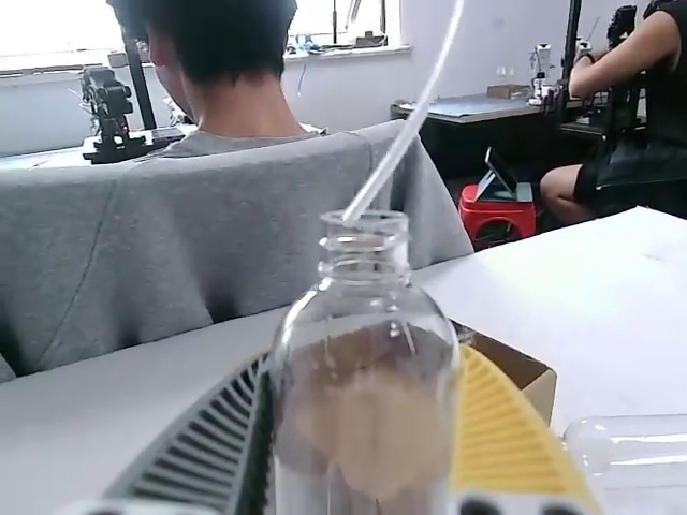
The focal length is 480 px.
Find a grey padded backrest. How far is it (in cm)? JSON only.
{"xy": [127, 254], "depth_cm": 42.7}
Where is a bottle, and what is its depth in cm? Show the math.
Location: (366, 354)
Endpoints: (272, 363), (457, 363)
Size in pixels = 457 − 272 = 185 px
Physical size ≈ 4.1 cm
Distance from the camera = focal length × physical size ÷ size in pixels = 480 × 4.1 ÷ 185 = 10.6 cm
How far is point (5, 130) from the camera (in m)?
1.96
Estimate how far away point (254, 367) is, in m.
0.11
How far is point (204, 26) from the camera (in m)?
0.47
